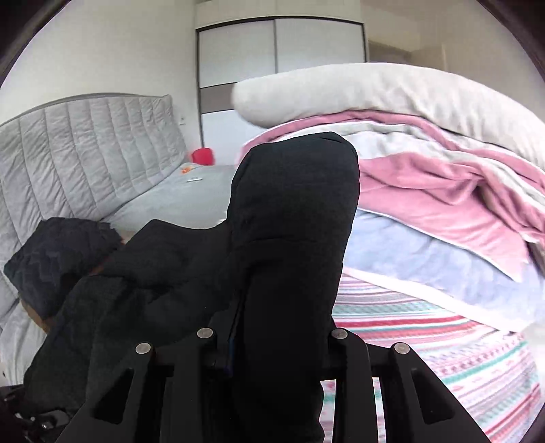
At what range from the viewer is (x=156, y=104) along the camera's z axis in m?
1.026

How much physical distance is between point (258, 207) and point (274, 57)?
1.940 meters

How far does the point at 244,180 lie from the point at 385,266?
0.371 meters

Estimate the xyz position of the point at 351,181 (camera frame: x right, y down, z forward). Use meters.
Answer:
(0.053, -0.037, 0.131)

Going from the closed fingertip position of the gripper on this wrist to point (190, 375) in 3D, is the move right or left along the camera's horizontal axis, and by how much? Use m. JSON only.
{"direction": "left", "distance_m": 0.027}

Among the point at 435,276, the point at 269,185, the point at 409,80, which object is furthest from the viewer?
the point at 435,276

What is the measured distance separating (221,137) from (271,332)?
2001 mm

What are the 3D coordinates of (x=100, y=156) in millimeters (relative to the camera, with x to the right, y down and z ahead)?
(-801, -372, 675)

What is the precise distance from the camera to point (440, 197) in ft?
0.924

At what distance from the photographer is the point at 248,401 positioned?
6.2cm

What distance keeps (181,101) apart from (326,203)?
6.123 ft

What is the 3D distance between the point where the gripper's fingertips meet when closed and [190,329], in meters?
0.099

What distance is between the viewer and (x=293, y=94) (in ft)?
1.069

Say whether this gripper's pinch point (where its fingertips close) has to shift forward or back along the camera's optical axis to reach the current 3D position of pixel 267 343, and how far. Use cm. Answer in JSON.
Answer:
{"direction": "back", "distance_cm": 5.2}

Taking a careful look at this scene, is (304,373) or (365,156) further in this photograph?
(365,156)

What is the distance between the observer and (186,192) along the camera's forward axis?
1.017m

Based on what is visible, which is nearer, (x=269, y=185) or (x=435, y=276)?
(x=269, y=185)

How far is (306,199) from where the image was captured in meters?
0.116

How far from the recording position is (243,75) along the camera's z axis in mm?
1456

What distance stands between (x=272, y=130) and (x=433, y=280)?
454 millimetres

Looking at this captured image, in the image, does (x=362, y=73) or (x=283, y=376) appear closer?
(x=283, y=376)

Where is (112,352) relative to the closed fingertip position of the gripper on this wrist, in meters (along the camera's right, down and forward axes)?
(-0.177, 0.090, 0.025)

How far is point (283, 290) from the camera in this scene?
0.302 feet

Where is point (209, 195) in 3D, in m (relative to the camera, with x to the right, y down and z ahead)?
(-0.303, -0.200, 0.968)

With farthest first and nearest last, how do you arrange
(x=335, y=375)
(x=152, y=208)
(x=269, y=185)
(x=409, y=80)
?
(x=152, y=208)
(x=409, y=80)
(x=269, y=185)
(x=335, y=375)

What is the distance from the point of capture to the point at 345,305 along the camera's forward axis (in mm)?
413

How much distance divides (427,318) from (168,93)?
1909 millimetres
